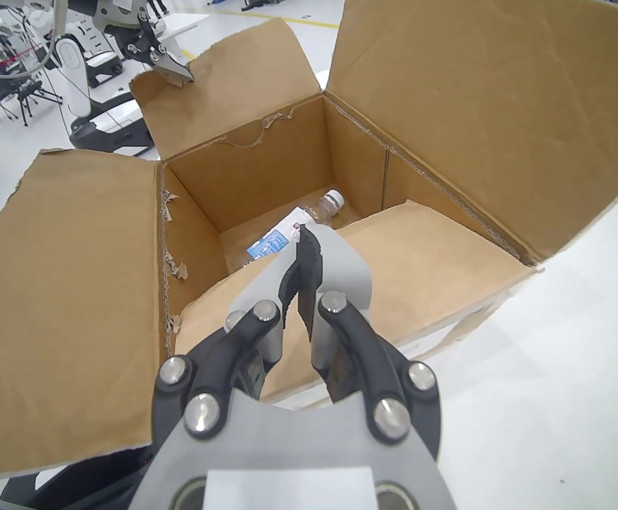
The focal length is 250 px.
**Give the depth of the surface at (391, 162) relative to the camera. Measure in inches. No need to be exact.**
10 inches.

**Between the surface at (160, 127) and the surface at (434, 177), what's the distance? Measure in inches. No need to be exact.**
13 inches.

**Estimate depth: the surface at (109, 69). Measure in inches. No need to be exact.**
129 inches.

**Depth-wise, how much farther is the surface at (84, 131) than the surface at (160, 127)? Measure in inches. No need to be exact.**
50 inches.

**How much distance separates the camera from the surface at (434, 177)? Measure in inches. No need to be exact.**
8 inches.

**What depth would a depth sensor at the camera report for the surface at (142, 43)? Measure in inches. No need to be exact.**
10 inches.

